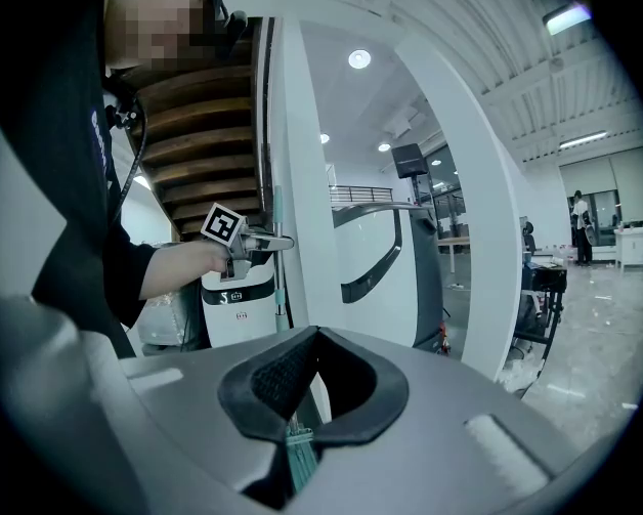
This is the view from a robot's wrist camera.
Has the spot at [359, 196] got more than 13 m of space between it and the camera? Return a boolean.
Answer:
false
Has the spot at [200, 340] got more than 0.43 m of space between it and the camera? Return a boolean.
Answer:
true
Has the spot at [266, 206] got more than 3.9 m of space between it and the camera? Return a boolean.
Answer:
false
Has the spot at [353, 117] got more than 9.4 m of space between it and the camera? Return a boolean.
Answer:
false
